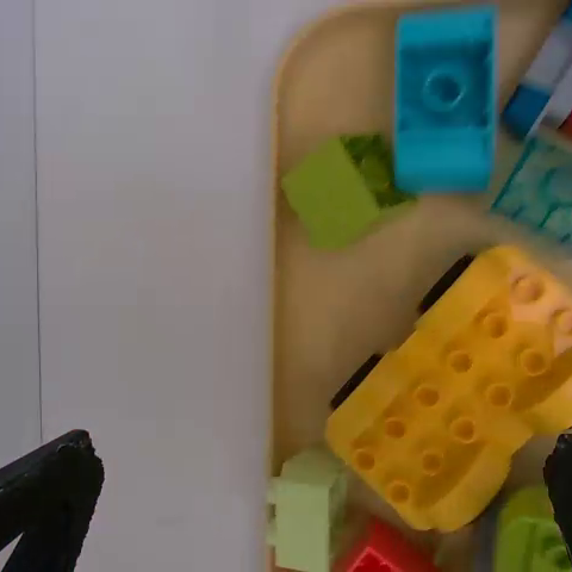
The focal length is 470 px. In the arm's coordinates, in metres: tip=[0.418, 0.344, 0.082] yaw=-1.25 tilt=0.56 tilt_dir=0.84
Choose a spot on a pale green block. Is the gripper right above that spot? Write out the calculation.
Pale green block: pixel (305, 513)
Spot straight below the gripper: (380, 393)
Offset right in the image ≈ -0.027 m
Offset up in the image ≈ -0.045 m
Image right, in the arm's axes = (cos(yaw), sin(yaw)) = (cos(-1.25), sin(-1.25)) = (0.315, -0.949)
Image up, in the arm's axes = (-sin(yaw), cos(yaw)) = (0.949, 0.315)
Move = offset right × image right + offset up × image up = -0.027 × (0.315, -0.949) + (-0.045) × (0.949, 0.315) = (-0.051, 0.011) m
Goal = tip + move = (0.418, 0.344) + (-0.051, 0.011) = (0.367, 0.355) m
Length of the move = √((-0.051)² + 0.011²) = 0.052 m
Lined up (within 0.02 m)? 0.052 ≥ 0.02, so no
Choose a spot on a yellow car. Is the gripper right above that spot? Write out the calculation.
Yellow car: pixel (464, 381)
Spot straight below the gripper: (380, 393)
Offset right in the image ≈ 0.028 m
Offset up in the image ≈ 0.004 m
Image right, in the arm's axes = (cos(yaw), sin(yaw)) = (cos(-1.25), sin(-1.25)) = (0.315, -0.949)
Image up, in the arm's axes = (-sin(yaw), cos(yaw)) = (0.949, 0.315)
Move = offset right × image right + offset up × image up = 0.028 × (0.315, -0.949) + 0.004 × (0.949, 0.315) = (0.013, -0.025) m
Goal = tip + move = (0.418, 0.344) + (0.013, -0.025) = (0.431, 0.319) m
Length of the move = √(0.013² + (-0.025)²) = 0.028 m
Lined up (within 0.02 m)? 0.028 ≥ 0.02, so no
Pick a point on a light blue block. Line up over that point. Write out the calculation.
Light blue block: pixel (445, 101)
Spot straight below the gripper: (380, 393)
Offset right in the image ≈ 0.023 m
Offset up in the image ≈ 0.102 m
Image right, in the arm's axes = (cos(yaw), sin(yaw)) = (cos(-1.25), sin(-1.25)) = (0.315, -0.949)
Image up, in the arm's axes = (-sin(yaw), cos(yaw)) = (0.949, 0.315)
Move = offset right × image right + offset up × image up = 0.023 × (0.315, -0.949) + 0.102 × (0.949, 0.315) = (0.104, 0.010) m
Goal = tip + move = (0.418, 0.344) + (0.104, 0.010) = (0.522, 0.354) m
Length of the move = √(0.104² + 0.010²) = 0.104 m
Lined up before the move (within 0.02 m)? 0.104 ≥ 0.02, so no
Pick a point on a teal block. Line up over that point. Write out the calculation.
Teal block: pixel (559, 190)
Spot straight below the gripper: (380, 393)
Offset right in the image ≈ 0.059 m
Offset up in the image ≈ 0.069 m
Image right, in the arm's axes = (cos(yaw), sin(yaw)) = (cos(-1.25), sin(-1.25)) = (0.315, -0.949)
Image up, in the arm's axes = (-sin(yaw), cos(yaw)) = (0.949, 0.315)
Move = offset right × image right + offset up × image up = 0.059 × (0.315, -0.949) + 0.069 × (0.949, 0.315) = (0.084, -0.034) m
Goal = tip + move = (0.418, 0.344) + (0.084, -0.034) = (0.502, 0.310) m
Length of the move = √(0.084² + (-0.034)²) = 0.091 m
Lined up before the move (within 0.02 m)? 0.091 ≥ 0.02, so no
